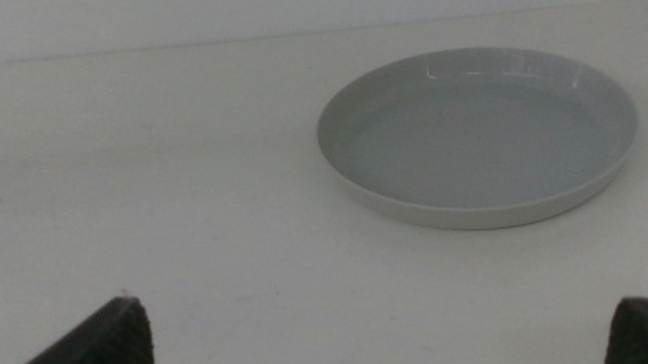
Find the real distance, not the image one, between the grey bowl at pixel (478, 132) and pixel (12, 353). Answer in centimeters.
28.1 cm

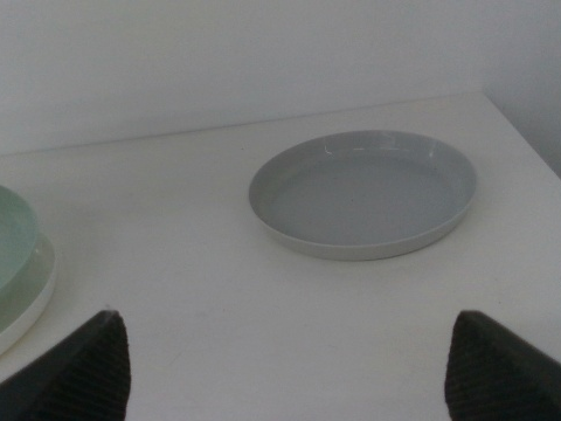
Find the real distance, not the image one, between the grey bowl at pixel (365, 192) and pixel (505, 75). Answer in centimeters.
26.3 cm

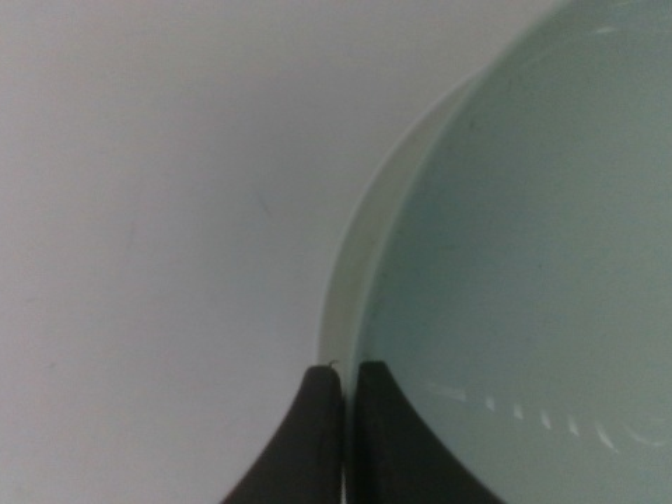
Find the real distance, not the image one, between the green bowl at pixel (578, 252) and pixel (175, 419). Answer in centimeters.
12.0 cm

